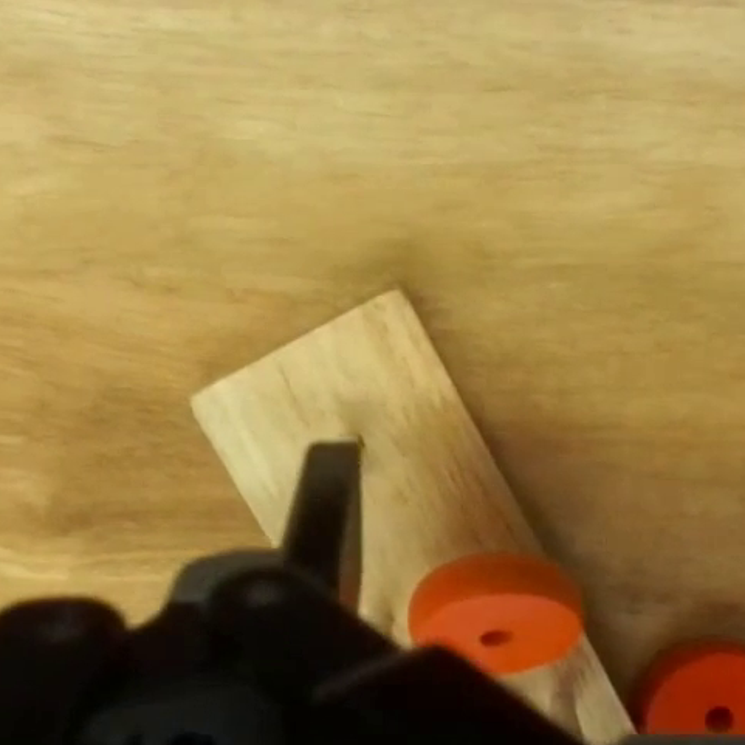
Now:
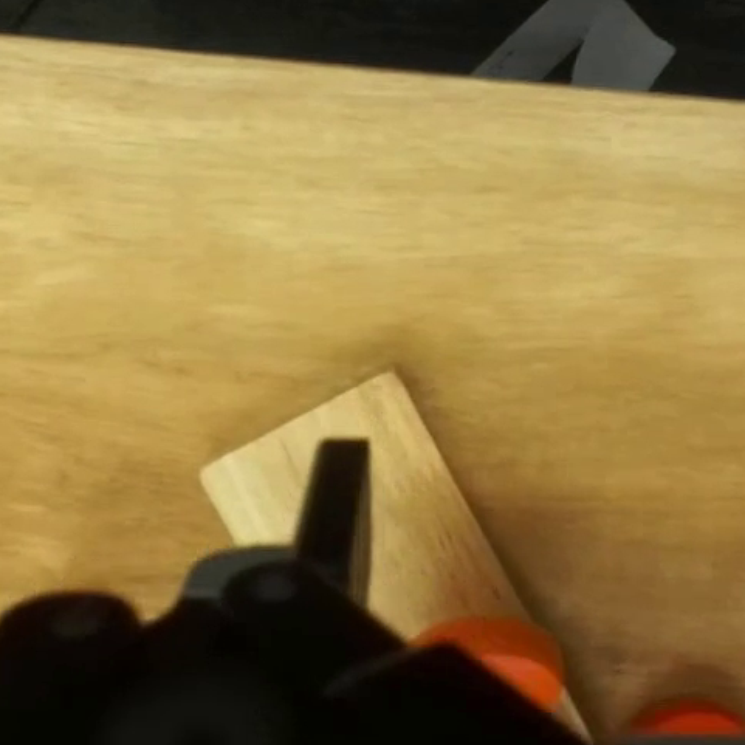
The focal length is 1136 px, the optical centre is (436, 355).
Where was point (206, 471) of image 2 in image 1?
[198, 399]
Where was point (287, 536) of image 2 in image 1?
[285, 467]
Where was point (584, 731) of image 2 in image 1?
[601, 671]
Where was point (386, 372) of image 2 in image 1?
[391, 291]
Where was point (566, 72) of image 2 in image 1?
out of view
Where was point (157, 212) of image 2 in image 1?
[139, 115]
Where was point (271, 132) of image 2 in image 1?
[264, 25]
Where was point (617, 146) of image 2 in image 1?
[643, 42]
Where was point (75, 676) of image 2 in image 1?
on the gripper
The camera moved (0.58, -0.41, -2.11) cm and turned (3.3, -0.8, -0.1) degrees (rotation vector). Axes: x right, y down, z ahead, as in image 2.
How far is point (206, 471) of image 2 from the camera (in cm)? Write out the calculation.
In image 1: (198, 399)
Lens distortion: small
Without the rotation = (198, 399) rotated by (-3.3, 0.8, 0.1) degrees = (213, 464)
Parallax in x = 213 - 206 = 7 px, too small to triangulate
Estimated depth ~ 27.3 cm
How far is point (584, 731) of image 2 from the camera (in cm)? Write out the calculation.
In image 1: (601, 671)
Lens distortion: small
Without the rotation = (601, 671) rotated by (-3.3, 0.8, 0.1) degrees = (620, 744)
Parallax in x = 620 - 584 = 36 px
Pixels from centre = 620 - 436 = 184 px
Depth = (focal length * move right - pixels from centre * move ahead) / parallax = (1136 * 0.58 - 184 * (-2.11)) / 36 = (658.88 - (-388.24)) / 36 = 1047.12 / 36 = 29.1 cm
